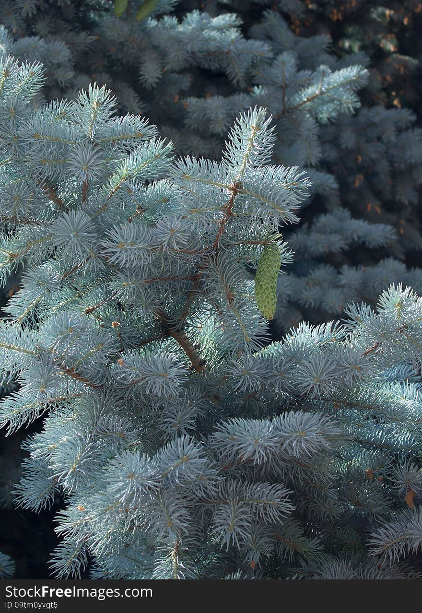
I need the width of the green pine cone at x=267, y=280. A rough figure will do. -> 23 mm
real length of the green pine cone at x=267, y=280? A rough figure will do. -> 80 mm
